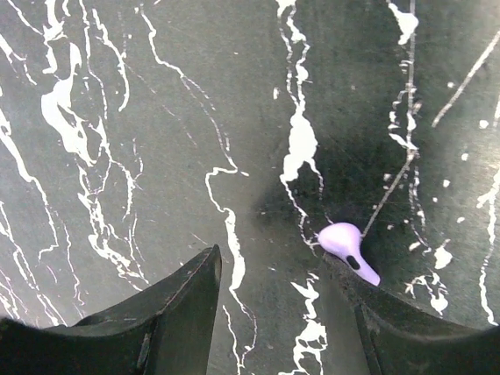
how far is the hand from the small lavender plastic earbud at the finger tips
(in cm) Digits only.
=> 3.3
